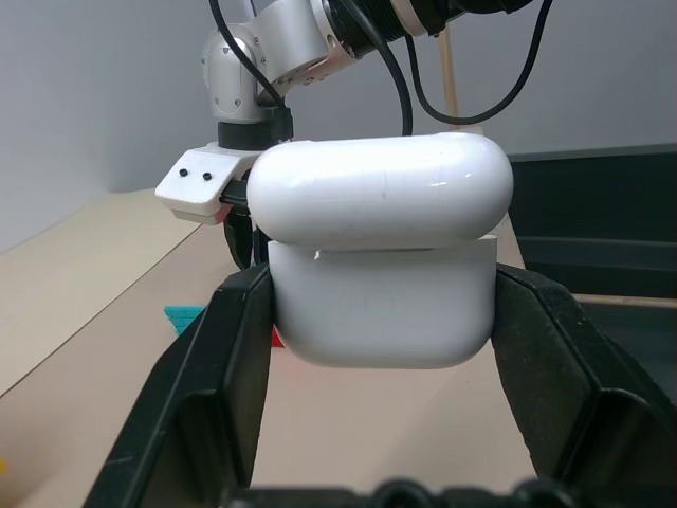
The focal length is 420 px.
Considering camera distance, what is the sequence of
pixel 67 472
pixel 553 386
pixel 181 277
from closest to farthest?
pixel 553 386 → pixel 67 472 → pixel 181 277

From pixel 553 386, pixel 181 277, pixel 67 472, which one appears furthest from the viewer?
pixel 181 277

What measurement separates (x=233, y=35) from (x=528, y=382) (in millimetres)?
289

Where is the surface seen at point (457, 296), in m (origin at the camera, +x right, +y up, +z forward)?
(0.024, -0.008, 0.086)

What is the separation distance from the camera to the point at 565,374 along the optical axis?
6.4 cm

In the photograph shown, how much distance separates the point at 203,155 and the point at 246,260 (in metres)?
0.10

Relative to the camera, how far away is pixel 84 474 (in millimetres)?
214

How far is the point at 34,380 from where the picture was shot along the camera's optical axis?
31.1 cm

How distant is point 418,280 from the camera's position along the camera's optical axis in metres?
0.09

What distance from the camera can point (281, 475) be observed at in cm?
18.5

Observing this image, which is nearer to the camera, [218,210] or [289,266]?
[289,266]

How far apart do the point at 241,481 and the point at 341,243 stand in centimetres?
4.5

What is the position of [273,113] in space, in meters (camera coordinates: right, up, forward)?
(-0.051, 0.109, 0.318)

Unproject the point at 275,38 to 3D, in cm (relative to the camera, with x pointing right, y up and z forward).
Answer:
(-4.3, 14.7, 27.9)

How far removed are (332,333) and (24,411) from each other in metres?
0.30

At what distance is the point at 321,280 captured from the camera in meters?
0.09

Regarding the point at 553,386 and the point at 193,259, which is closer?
the point at 553,386

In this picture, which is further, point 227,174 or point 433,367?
point 227,174

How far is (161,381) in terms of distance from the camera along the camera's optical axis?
6.2 cm

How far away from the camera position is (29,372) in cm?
32.4

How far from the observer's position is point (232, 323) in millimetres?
71

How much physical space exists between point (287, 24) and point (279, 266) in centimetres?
24.1

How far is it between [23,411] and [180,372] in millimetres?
301
